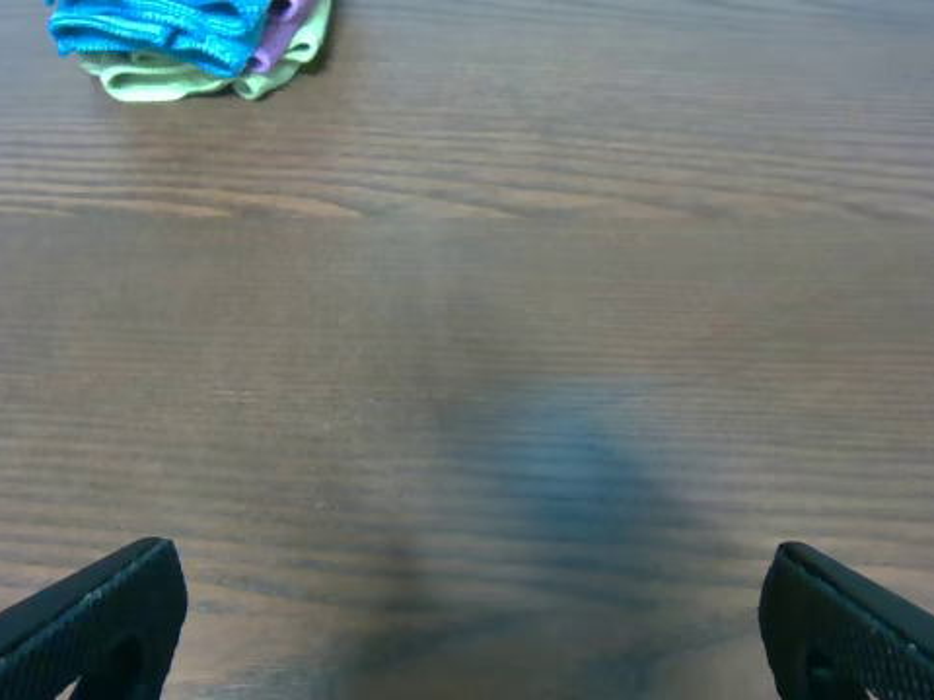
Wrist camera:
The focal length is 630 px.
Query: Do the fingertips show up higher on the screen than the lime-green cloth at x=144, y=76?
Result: no
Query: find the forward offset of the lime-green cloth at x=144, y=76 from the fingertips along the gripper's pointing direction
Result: 30 cm
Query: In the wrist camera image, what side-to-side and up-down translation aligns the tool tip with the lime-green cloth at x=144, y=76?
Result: left by 18 cm / up by 6 cm
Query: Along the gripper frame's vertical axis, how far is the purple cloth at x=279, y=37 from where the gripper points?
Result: up by 7 cm
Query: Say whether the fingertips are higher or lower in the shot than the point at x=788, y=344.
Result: lower
